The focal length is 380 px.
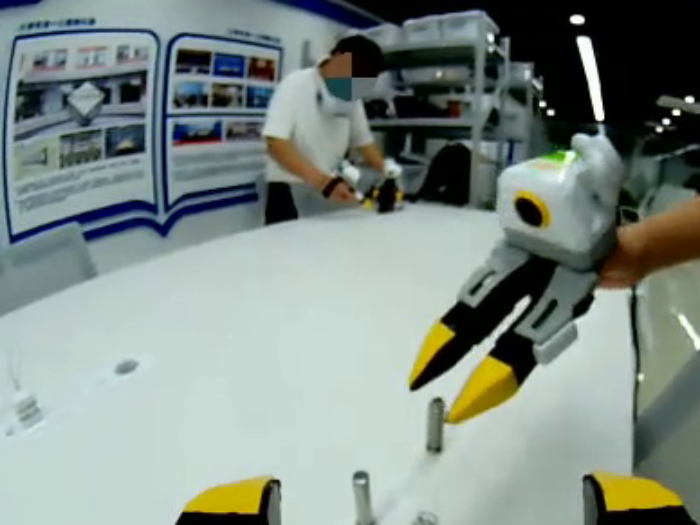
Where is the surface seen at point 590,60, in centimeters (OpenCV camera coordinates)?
(280.8, -265.4, 359.0)

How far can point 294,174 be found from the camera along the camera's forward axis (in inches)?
55.05

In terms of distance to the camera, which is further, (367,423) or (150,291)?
(150,291)

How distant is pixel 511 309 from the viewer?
9.96 inches

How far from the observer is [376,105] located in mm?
2380

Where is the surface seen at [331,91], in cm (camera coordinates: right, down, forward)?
(-9.6, -66.5, 138.6)

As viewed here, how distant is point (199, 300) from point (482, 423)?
1.859 ft

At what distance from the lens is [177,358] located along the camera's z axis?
493 millimetres

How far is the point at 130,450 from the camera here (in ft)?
1.022

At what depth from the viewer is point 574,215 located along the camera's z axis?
0.642 feet

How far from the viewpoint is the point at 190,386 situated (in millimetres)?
424

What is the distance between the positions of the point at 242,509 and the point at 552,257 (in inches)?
9.11

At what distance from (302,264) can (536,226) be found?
0.726m

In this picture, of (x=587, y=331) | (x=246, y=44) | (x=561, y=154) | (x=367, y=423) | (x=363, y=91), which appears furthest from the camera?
(x=246, y=44)

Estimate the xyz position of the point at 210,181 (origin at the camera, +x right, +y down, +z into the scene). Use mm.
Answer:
(-933, -540, 2373)

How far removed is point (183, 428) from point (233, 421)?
58 mm

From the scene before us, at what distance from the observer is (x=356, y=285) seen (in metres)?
0.741

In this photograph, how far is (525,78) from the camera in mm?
2850

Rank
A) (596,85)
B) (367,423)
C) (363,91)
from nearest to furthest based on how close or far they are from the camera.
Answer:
1. (367,423)
2. (363,91)
3. (596,85)

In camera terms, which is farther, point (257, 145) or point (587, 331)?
point (257, 145)

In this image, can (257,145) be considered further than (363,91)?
Yes

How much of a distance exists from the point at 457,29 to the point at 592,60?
2911 millimetres

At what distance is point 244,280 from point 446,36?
2.159m
